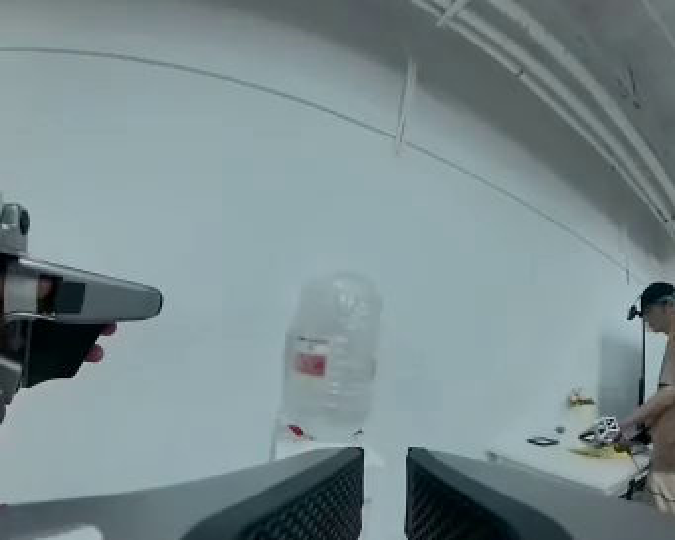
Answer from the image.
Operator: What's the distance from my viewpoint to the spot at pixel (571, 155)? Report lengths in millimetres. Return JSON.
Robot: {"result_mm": 1991}
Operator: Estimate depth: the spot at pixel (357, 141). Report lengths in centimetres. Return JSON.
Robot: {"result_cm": 126.0}
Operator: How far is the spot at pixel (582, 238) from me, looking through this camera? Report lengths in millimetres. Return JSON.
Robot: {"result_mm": 1773}
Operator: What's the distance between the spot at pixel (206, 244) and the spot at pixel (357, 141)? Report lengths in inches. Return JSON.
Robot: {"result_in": 29.5}
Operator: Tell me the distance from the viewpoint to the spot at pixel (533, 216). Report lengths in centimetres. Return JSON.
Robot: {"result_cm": 159.0}
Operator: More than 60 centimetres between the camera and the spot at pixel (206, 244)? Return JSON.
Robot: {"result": true}
